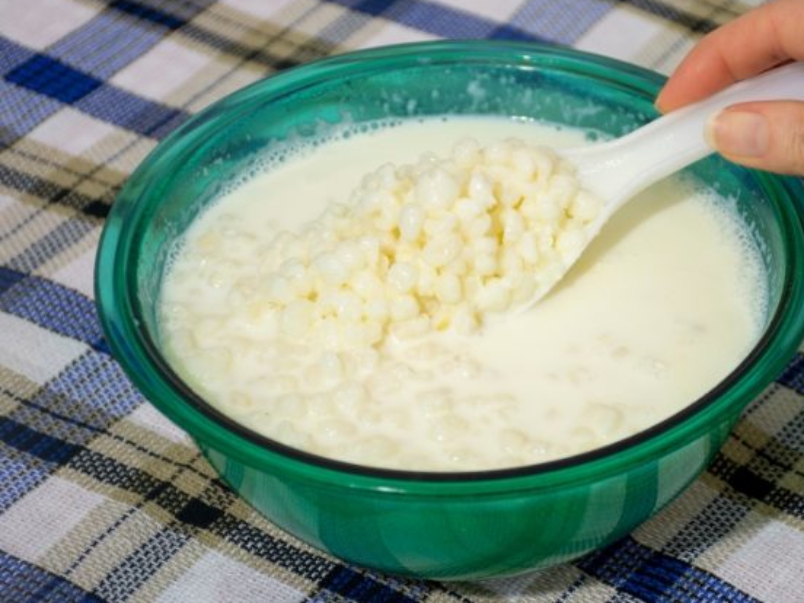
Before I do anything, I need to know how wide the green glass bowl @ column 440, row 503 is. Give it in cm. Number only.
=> 18.9
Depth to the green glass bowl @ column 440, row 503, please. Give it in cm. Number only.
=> 58.7
